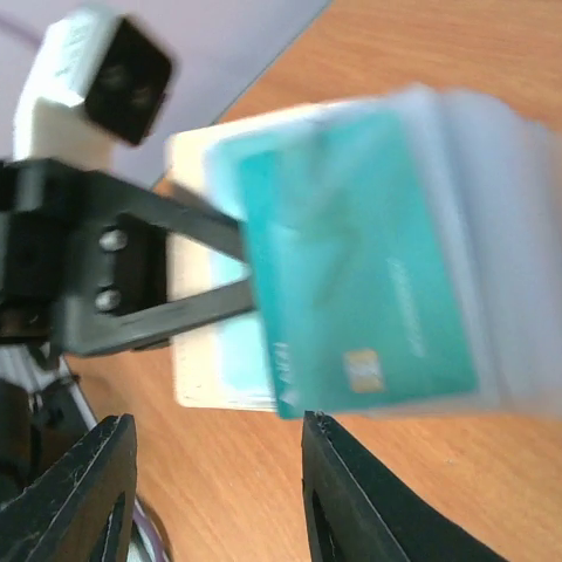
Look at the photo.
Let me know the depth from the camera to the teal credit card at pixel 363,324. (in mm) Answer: 124 mm
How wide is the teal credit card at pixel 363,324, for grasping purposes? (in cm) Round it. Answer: 5 cm
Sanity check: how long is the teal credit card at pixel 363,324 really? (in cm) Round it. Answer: 8 cm
